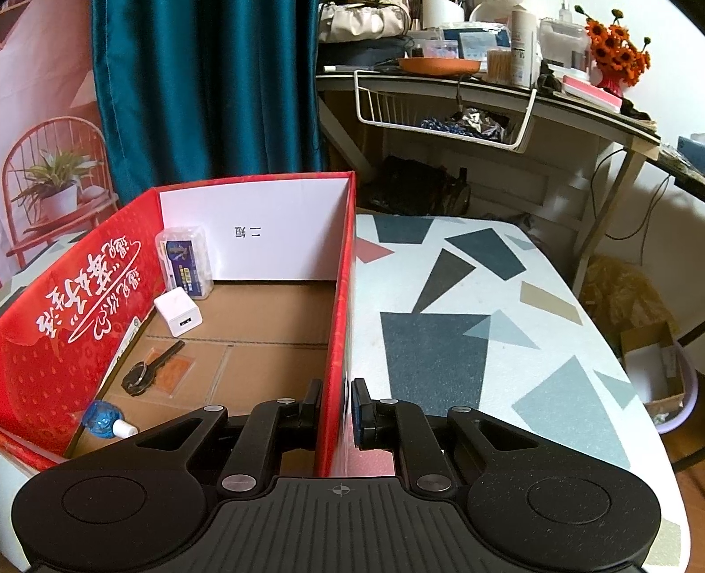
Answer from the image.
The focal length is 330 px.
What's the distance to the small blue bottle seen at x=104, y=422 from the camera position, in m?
Approximately 0.195 m.
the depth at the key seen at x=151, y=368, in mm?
Its depth is about 258 mm.
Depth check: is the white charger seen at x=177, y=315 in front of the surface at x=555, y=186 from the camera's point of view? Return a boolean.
True
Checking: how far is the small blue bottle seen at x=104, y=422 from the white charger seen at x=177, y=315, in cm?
Looks like 12.9 cm.
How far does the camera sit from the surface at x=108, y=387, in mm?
Looks like 232 mm.
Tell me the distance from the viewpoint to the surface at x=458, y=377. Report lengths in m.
It's roughly 0.271 m from the lens.
